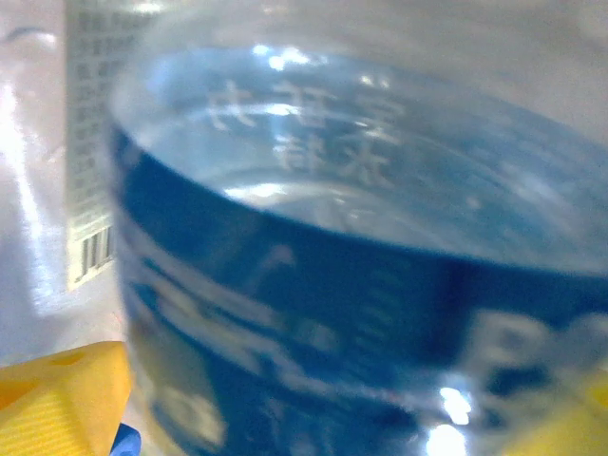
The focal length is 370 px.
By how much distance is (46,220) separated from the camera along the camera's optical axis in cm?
13.8

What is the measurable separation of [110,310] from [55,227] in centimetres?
4.3

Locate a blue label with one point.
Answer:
[332, 285]

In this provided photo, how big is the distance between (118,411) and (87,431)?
13mm

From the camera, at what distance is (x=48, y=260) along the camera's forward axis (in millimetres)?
152

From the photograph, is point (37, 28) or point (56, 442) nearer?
point (56, 442)

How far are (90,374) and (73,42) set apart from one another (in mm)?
82

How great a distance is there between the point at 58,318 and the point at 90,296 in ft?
0.115

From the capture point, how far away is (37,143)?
11.7cm

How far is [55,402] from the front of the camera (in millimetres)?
67

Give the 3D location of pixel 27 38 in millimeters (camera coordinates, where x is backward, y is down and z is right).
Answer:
(-97, -50, -72)

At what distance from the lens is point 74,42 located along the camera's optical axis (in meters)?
0.096

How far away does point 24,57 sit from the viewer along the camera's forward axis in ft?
0.329

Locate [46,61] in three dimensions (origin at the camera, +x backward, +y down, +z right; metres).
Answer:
(-0.098, -0.044, -0.068)

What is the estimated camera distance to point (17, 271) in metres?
0.167

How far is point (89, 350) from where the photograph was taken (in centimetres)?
8.4
